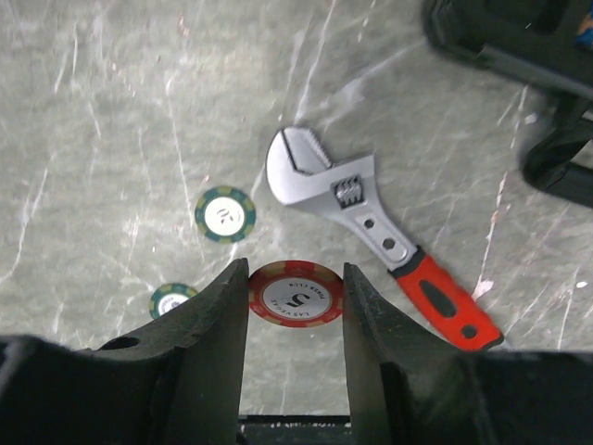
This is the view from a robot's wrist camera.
Which has more distance from the camera: the point at [322, 252] or the point at [525, 59]?
The point at [322, 252].
What's the z-distance of the point at [498, 155] from the camera?
About 26.3 centimetres.
Which is the more faraway one, the point at [132, 403] or the point at [150, 78]?
The point at [150, 78].
